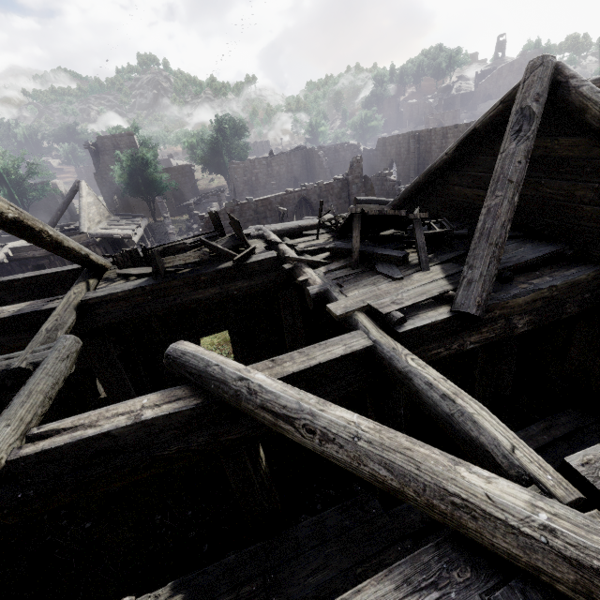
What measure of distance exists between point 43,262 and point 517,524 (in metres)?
24.9

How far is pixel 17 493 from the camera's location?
123 inches

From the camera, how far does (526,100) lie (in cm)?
489

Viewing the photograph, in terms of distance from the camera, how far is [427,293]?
4.71 metres

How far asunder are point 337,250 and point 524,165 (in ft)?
11.6

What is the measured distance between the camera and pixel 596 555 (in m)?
1.62

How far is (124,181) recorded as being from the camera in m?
30.5

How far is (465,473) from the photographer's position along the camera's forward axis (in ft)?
6.73

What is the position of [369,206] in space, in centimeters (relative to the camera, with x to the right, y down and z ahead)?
(194, -258, 831)

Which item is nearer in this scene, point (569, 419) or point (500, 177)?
point (500, 177)

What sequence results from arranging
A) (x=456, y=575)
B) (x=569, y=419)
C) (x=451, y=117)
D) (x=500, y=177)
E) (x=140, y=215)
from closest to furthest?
(x=456, y=575) < (x=500, y=177) < (x=569, y=419) < (x=140, y=215) < (x=451, y=117)

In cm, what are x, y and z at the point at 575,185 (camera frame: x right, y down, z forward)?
(483, -202, 527)

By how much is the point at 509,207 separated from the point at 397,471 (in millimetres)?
4230

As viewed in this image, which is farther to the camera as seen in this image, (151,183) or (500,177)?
(151,183)

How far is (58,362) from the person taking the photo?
449 centimetres

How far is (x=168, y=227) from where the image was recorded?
2827 cm

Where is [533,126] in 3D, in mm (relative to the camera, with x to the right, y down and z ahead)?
(3722, -2767, 4773)

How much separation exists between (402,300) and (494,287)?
1.64 metres

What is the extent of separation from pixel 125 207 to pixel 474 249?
50.1 meters

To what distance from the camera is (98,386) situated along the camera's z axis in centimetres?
1032

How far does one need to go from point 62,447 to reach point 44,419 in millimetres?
9443

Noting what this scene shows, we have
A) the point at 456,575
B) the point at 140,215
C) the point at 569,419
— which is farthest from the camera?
the point at 140,215

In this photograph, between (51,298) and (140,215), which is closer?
(51,298)
